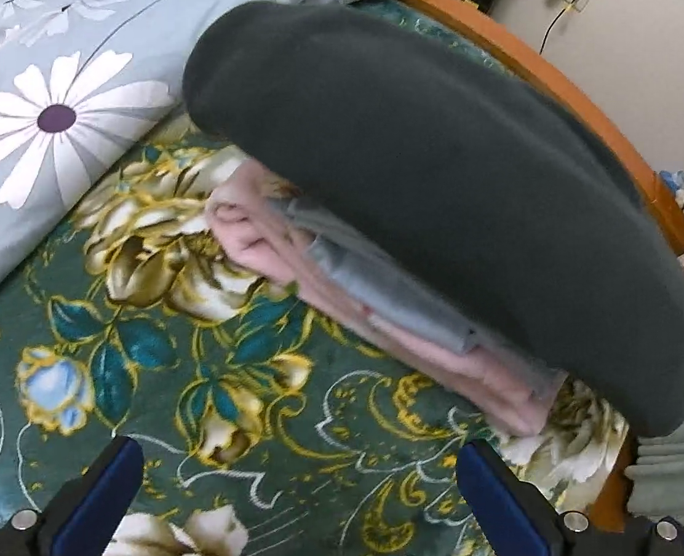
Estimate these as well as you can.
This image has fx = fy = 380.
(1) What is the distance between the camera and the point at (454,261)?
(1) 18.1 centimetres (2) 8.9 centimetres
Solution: (1)
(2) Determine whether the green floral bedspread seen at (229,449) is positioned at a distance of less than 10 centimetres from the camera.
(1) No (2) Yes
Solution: (1)
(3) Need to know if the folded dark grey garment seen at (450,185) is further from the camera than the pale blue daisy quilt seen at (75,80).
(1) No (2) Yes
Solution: (1)
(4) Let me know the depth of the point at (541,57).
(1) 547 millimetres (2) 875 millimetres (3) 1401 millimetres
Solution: (1)
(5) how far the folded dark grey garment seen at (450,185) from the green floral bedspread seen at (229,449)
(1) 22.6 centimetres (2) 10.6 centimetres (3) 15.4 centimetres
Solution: (1)
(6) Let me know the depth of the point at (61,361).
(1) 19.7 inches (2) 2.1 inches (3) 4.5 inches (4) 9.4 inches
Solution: (4)
